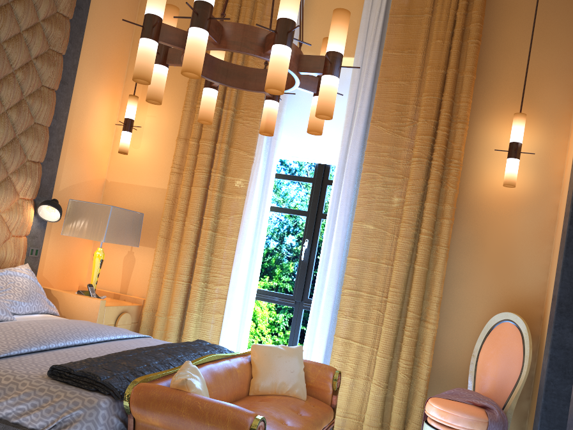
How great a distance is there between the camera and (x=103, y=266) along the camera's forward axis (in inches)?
207

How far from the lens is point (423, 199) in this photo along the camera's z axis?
4.29 meters

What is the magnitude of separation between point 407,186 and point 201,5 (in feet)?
7.84

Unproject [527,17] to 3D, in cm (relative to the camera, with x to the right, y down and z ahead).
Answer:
(185, -151, 438)

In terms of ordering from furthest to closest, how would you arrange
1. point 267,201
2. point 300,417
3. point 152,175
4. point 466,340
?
point 152,175 > point 267,201 > point 466,340 > point 300,417

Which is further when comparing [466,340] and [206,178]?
[206,178]

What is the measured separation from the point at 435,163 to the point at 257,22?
6.45 feet

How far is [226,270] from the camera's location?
471 centimetres

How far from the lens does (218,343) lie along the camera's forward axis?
466 centimetres

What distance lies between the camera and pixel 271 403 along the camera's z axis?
3218 millimetres

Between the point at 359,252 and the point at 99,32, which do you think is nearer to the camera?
the point at 359,252

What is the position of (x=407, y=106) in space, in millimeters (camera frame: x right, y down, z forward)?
(944, -844, 4424)

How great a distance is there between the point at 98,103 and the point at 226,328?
2.33 meters

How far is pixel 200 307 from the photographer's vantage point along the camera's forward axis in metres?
4.71

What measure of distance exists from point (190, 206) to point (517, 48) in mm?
2884

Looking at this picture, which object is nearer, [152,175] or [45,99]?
[45,99]

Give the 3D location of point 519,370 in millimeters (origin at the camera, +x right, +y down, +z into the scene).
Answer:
(1574, 1052, 3779)

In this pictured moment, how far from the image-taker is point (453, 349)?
422 cm

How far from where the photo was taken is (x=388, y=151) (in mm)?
4414

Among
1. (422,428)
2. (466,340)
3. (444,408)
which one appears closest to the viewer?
(444,408)

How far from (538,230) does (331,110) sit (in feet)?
7.38

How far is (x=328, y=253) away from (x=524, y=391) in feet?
5.77

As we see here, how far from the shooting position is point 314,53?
4881 millimetres
